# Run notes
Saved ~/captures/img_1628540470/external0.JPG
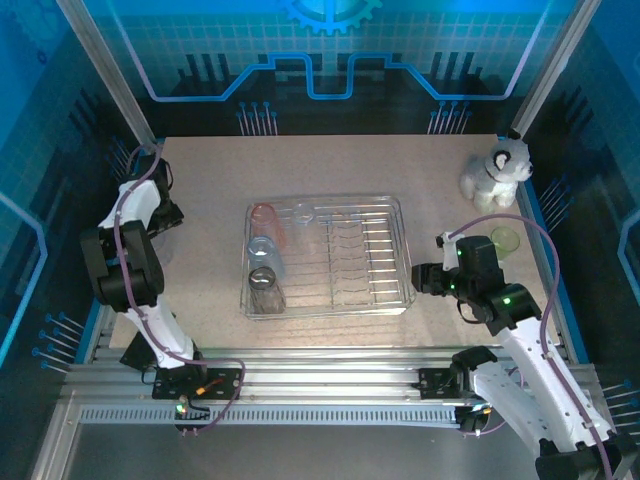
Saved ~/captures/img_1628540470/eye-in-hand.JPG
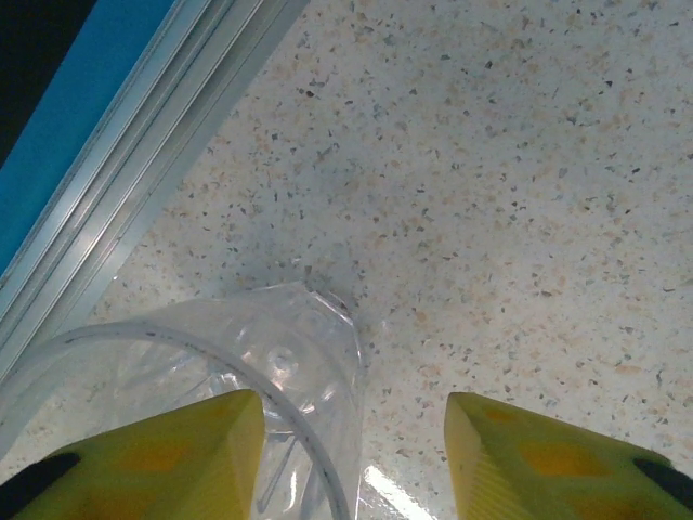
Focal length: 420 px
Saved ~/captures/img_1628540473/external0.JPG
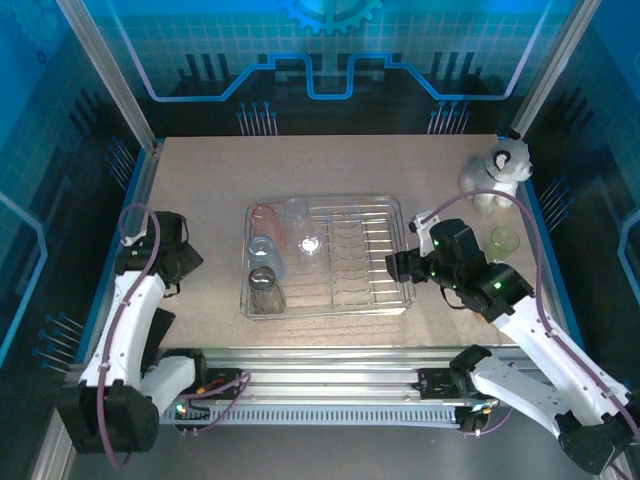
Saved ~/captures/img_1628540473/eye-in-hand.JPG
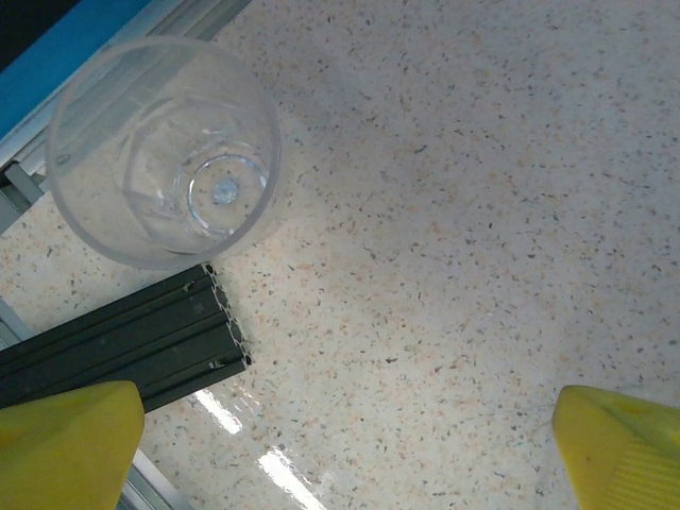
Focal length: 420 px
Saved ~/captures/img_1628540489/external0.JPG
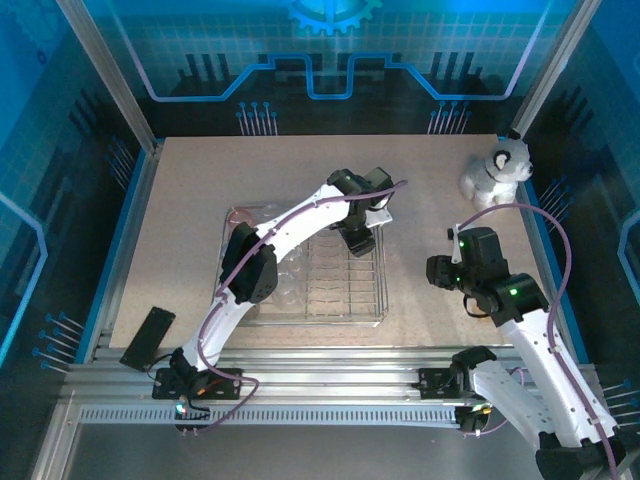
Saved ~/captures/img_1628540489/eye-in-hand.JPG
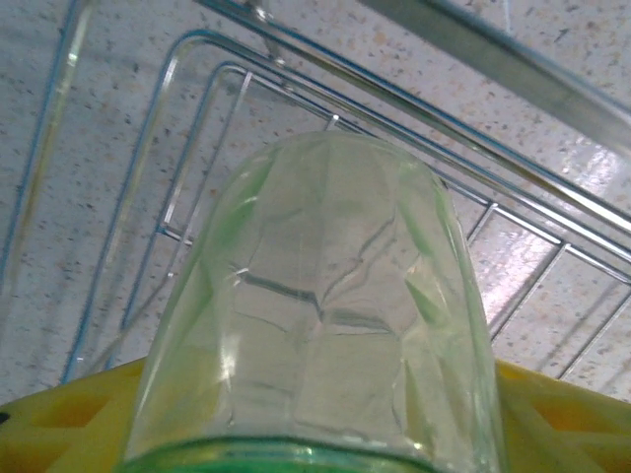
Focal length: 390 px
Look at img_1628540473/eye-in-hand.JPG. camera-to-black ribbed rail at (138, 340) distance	213 mm
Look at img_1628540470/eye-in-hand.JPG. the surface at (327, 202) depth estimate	160 mm
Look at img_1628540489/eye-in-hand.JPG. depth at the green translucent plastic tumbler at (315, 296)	65 mm
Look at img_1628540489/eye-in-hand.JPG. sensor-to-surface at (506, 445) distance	66 mm
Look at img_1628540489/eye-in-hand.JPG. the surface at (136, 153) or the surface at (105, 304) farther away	the surface at (105, 304)
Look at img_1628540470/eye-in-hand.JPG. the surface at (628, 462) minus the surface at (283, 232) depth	-103 mm
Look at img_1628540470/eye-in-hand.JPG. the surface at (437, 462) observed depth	165 mm
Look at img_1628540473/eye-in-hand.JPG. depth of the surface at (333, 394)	229 mm
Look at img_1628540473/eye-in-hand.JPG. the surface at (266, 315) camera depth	231 mm
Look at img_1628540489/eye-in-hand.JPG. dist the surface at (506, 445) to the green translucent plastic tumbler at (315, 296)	43 mm
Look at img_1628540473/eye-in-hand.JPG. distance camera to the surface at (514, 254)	231 mm
